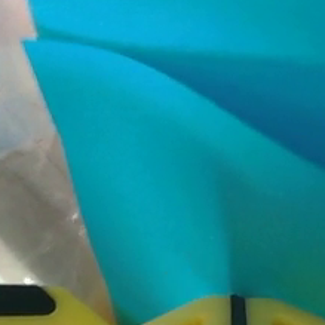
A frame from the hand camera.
Along the camera's viewing axis, the surface at (73,273) is 142 millimetres out.
Relative to the camera, the surface at (199,288) sits at a depth of 99 millimetres.
Relative to the camera, the surface at (212,248) sits at a depth of 89 millimetres.
distance from the surface at (230,161) to the surface at (73,273) is roughly 77 millimetres
Straight-line distance, the surface at (212,248) to the surface at (199,288): 13 millimetres.
The distance separating the surface at (270,117) and the surface at (115,324) is roughly 84 millimetres.
